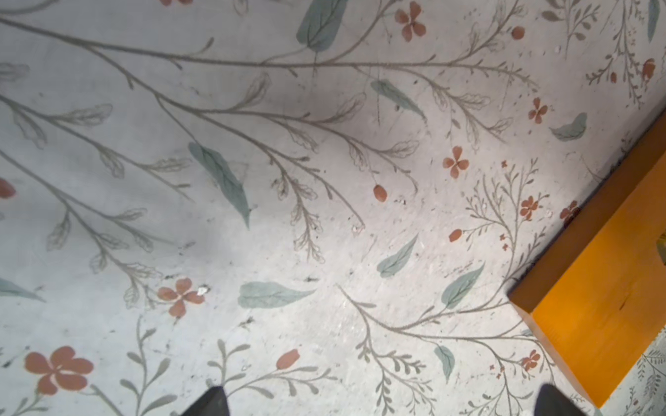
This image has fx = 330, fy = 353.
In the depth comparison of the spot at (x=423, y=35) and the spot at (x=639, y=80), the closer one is the spot at (x=423, y=35).
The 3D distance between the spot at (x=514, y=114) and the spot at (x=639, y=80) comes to 9.6 centimetres.
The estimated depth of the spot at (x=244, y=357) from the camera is 15.4 centimetres.
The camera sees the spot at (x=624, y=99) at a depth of 17.8 centimetres.
